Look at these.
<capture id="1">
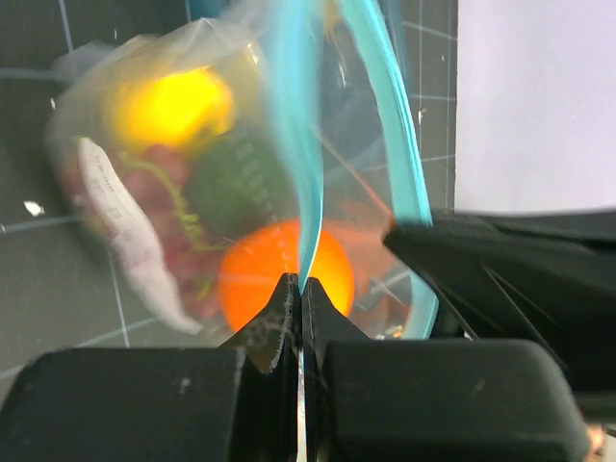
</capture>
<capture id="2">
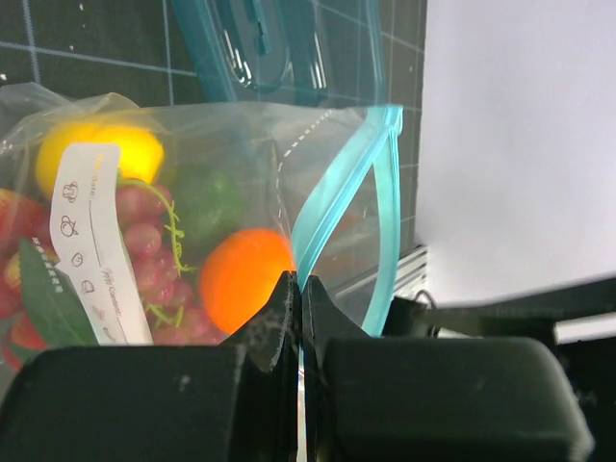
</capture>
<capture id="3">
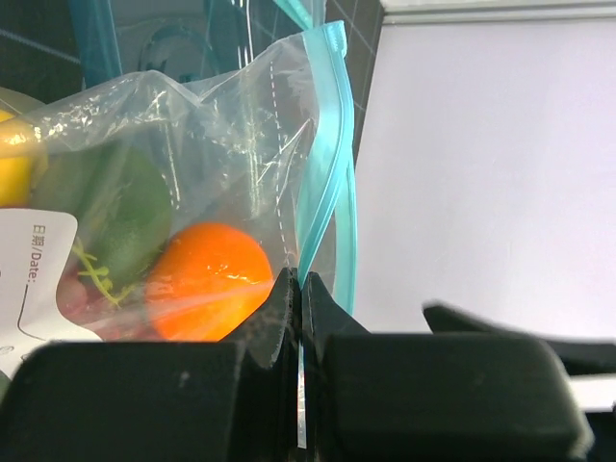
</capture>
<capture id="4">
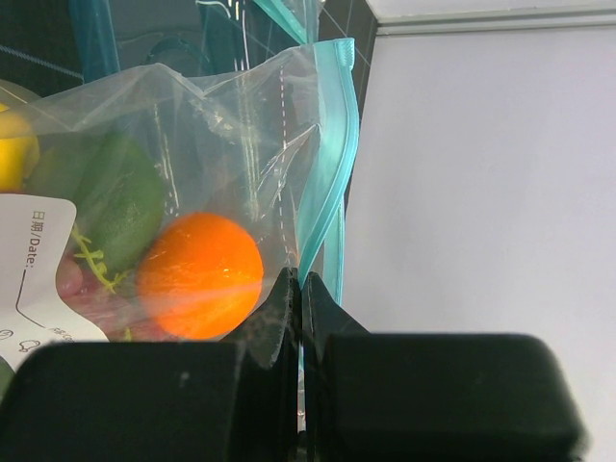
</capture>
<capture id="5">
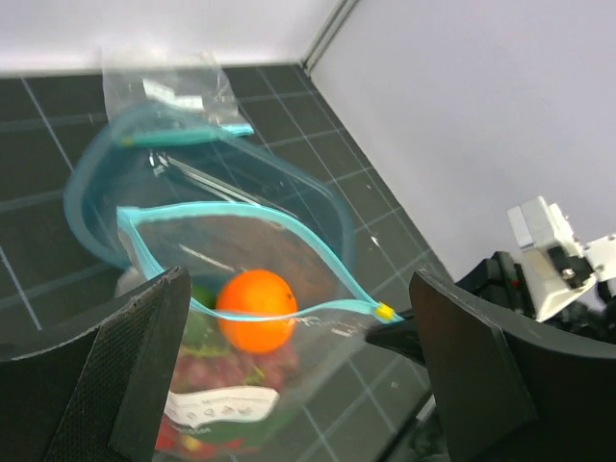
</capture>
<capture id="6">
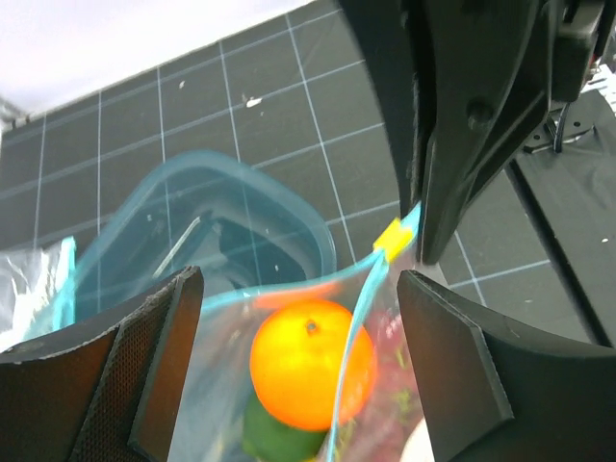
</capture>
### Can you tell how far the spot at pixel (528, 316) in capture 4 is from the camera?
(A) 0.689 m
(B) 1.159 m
(A)

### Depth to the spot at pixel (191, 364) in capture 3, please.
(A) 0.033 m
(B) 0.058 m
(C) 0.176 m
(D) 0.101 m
(A)

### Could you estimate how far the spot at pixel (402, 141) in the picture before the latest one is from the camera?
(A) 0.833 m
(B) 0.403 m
(A)

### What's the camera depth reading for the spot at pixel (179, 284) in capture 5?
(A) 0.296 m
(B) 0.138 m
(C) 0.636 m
(B)

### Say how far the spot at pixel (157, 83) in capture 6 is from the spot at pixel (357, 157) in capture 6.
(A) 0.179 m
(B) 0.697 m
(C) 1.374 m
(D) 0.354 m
(D)

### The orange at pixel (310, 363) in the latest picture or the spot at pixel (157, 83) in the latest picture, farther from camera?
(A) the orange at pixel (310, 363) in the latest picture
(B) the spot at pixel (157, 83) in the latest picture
(B)

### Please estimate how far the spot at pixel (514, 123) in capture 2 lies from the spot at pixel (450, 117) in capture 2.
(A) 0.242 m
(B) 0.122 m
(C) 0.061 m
(B)

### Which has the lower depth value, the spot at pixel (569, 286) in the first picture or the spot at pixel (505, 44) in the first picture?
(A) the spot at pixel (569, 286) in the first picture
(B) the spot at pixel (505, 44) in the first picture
(A)

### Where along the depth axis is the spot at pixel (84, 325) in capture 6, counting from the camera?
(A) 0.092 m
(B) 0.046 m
(A)

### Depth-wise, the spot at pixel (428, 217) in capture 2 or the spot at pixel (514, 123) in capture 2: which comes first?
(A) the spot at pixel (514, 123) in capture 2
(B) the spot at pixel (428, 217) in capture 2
(A)

